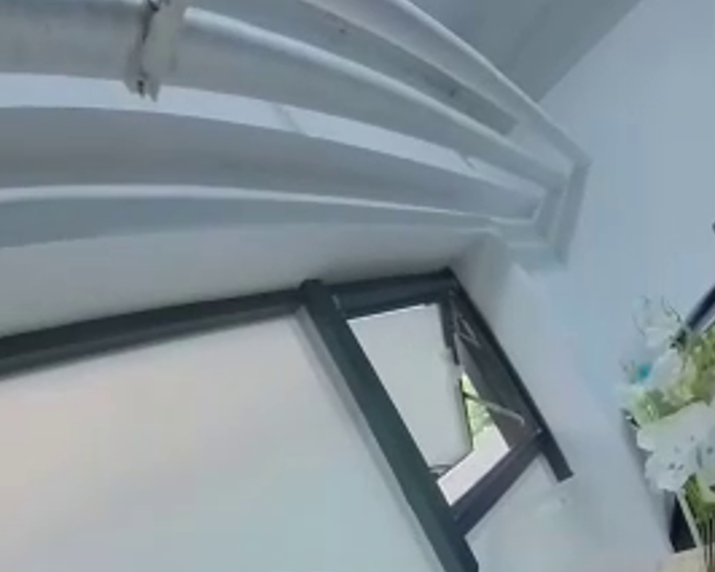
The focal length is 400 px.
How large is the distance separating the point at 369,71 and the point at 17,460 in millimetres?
1128

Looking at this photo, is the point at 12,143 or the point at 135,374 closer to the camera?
the point at 12,143

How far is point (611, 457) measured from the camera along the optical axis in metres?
1.481

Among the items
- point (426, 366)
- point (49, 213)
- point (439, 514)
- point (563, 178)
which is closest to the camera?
point (49, 213)

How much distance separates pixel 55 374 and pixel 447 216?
1.352 m

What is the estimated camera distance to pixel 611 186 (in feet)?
6.836

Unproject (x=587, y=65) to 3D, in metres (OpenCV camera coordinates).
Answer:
(1.286, -1.259, 2.124)

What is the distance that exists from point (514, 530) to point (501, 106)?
142.4 centimetres

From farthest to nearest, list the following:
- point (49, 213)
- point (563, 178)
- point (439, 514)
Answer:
1. point (563, 178)
2. point (439, 514)
3. point (49, 213)

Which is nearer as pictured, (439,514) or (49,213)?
(49,213)

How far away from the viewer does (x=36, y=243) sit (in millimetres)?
542

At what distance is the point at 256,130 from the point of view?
90.7 centimetres

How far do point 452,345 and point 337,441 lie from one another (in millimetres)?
914

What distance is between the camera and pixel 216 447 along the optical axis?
808 mm

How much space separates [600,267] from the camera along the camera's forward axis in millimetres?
2097

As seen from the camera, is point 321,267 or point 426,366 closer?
point 321,267

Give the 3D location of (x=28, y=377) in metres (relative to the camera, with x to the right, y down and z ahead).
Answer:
(-0.650, 0.156, 0.632)

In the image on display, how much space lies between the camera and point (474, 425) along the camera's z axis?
5.347ft

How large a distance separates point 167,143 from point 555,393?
5.485 feet

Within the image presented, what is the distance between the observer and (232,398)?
0.910 meters

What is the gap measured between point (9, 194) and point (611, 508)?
2.164 metres

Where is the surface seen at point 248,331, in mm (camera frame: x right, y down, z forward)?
(-292, 119, 1065)

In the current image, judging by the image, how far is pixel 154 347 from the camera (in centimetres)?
85.8
